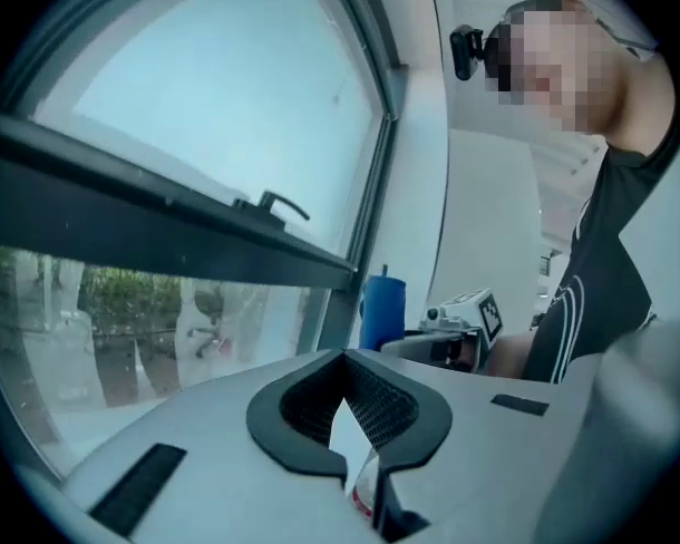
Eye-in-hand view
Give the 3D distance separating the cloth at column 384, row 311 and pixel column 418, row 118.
111 cm
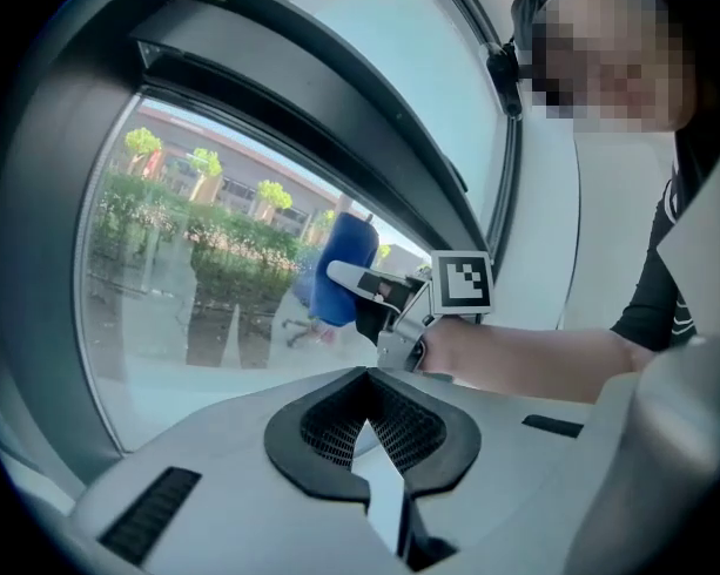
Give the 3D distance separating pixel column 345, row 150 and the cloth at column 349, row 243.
11 cm
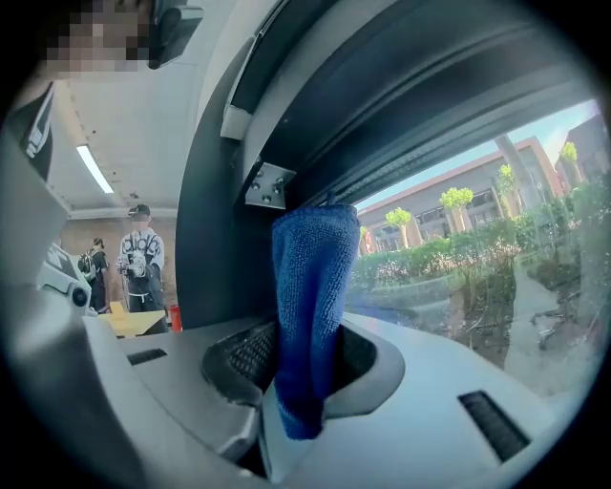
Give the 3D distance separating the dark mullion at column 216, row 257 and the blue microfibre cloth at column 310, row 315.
9 cm
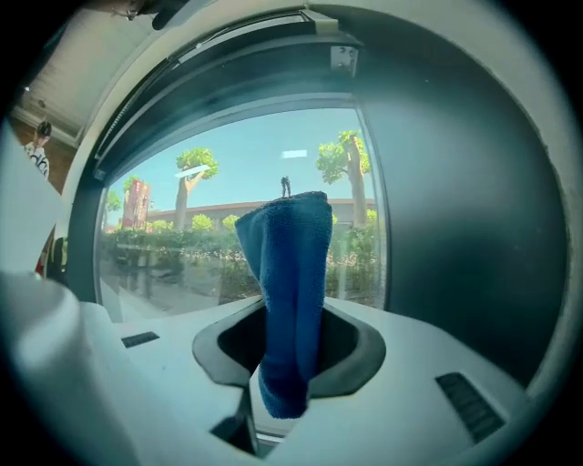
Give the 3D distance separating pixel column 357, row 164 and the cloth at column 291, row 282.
16 cm
